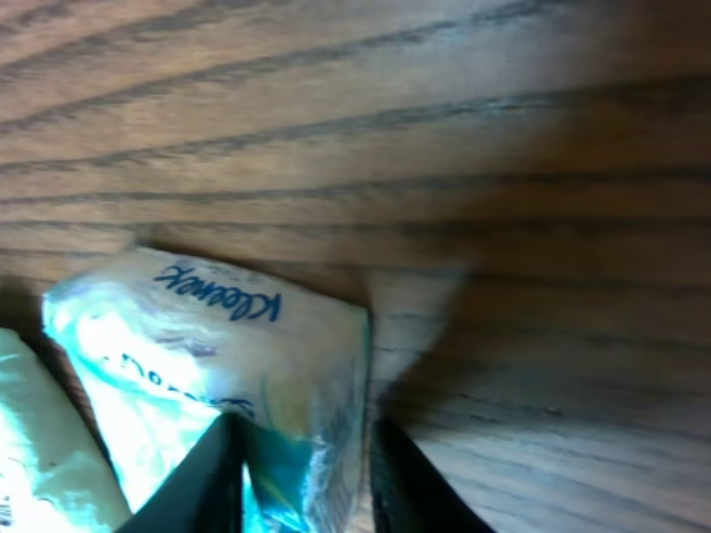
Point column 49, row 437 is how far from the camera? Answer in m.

Relative to the camera, point column 49, row 437 sits at a depth of 0.139 m.

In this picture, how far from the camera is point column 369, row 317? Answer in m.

Point column 369, row 317 appears at a camera distance of 0.085 m.

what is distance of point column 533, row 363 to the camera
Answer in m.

The estimated depth of point column 533, row 363 from the camera is 0.078 m.

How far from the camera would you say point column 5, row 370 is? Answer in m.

The distance between the lens and point column 5, row 370 is 0.123 m.

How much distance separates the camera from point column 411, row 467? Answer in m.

Along the camera's viewing axis, point column 411, row 467 is 0.072 m out.

